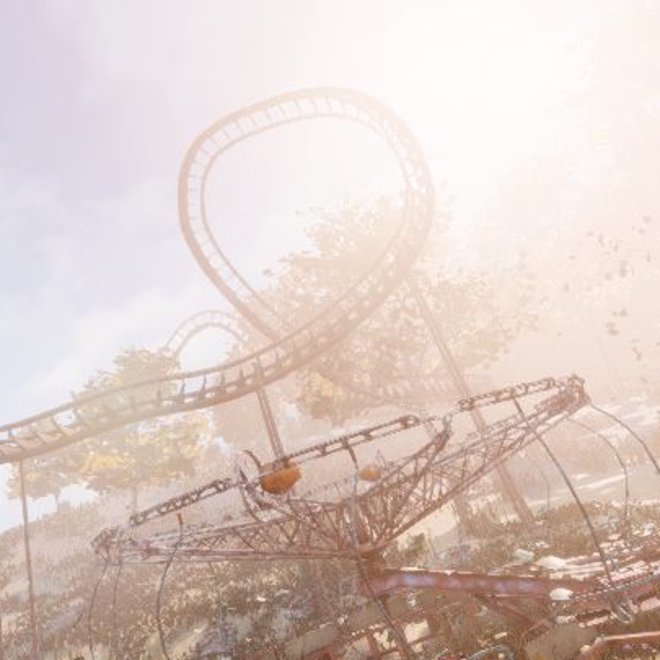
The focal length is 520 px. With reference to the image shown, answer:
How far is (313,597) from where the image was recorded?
22564mm

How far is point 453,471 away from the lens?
32842 millimetres

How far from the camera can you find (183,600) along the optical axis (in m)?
30.6

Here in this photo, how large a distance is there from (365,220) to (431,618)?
933 inches

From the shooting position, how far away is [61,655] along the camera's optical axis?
81.7 feet

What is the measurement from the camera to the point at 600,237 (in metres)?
24.7

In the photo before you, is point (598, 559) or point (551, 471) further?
point (551, 471)

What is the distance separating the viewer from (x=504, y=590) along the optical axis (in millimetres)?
10923

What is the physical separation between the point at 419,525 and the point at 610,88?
59.8 meters

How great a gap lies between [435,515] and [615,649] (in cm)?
2382

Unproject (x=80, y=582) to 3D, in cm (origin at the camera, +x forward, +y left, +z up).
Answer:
(3721, 1786, -1759)

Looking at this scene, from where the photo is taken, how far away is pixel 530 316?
3297cm

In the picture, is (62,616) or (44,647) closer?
(44,647)

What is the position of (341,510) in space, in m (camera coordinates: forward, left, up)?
(11.54, -0.11, -3.64)

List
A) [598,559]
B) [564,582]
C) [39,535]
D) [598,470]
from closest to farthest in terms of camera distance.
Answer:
[564,582] → [598,559] → [598,470] → [39,535]

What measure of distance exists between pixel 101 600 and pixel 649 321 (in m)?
78.6

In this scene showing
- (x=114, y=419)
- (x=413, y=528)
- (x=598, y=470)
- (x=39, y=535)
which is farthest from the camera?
(x=39, y=535)

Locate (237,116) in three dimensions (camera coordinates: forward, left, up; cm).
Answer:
(2598, 498, 1138)

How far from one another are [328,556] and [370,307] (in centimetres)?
1363

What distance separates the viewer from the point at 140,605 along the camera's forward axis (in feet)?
100

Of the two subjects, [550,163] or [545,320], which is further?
[550,163]

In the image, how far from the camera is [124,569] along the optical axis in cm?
3979

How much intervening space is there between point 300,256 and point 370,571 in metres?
26.2
